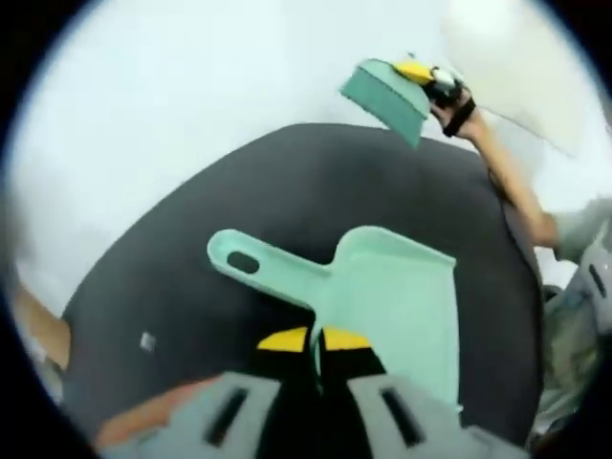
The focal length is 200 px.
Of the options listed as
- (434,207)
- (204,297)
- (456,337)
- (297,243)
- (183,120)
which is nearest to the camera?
(456,337)

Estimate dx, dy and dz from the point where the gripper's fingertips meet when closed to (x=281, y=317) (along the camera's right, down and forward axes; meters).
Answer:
(-0.025, 0.019, 0.026)

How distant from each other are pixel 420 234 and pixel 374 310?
4.59 inches

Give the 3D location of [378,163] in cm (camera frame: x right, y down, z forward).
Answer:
(11.4, -12.5, 34.2)

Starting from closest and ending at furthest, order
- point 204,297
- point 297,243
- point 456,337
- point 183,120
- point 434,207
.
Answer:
point 456,337, point 204,297, point 297,243, point 434,207, point 183,120

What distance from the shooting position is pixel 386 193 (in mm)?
268

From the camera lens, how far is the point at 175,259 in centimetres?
20.6

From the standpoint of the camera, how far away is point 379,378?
5.6 cm

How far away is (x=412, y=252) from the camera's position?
0.518ft

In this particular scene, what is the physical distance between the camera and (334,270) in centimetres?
12.7

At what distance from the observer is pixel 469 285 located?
0.487 ft

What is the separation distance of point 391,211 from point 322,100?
0.553m

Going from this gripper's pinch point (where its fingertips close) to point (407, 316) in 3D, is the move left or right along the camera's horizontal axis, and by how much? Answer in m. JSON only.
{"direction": "right", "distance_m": 0.073}

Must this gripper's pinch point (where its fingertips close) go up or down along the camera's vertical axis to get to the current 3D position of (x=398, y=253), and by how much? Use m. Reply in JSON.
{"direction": "up", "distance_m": 0.032}

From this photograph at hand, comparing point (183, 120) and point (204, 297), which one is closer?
point (204, 297)

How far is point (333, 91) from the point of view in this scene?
546 mm

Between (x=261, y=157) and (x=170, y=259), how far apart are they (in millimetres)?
299

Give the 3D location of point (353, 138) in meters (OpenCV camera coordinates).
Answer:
(0.096, -0.241, 0.471)

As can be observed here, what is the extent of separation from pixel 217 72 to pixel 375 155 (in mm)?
439

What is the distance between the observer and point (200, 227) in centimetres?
24.9

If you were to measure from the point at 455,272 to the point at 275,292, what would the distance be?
6.62 inches

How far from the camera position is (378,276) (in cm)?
15.0

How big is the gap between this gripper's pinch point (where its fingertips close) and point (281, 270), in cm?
3.5

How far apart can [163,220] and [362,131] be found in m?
0.544

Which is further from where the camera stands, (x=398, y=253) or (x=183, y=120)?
(x=183, y=120)

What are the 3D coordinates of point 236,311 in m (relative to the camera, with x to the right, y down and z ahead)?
(-0.069, 0.069, 0.156)
